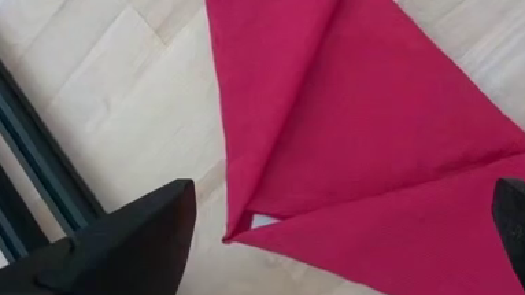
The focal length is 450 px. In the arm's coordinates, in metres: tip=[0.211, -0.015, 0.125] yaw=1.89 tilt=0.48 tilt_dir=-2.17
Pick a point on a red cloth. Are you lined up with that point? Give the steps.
Red cloth: at (373, 146)
Where the gripper would land: (404, 167)
Offset right in the picture ≈ -0.016 m
Offset up in the picture ≈ 0.011 m
Picture right, in the arm's axes = (cos(yaw), sin(yaw)) = (cos(1.89), sin(1.89)) = (-0.314, 0.949)
Picture up, in the arm's axes = (-sin(yaw), cos(yaw)) = (-0.949, -0.314)
Move = offset right × picture right + offset up × picture up = -0.016 × (-0.314, 0.949) + 0.011 × (-0.949, -0.314) = (-0.005, -0.019) m
New position = tip + move = (0.211, -0.015) + (-0.005, -0.019) = (0.206, -0.034) m
Length of the move = √((-0.005)² + (-0.019)²) = 0.01965 m
Lined up (within 0.02 m)? 0.01965 < 0.02, so yes
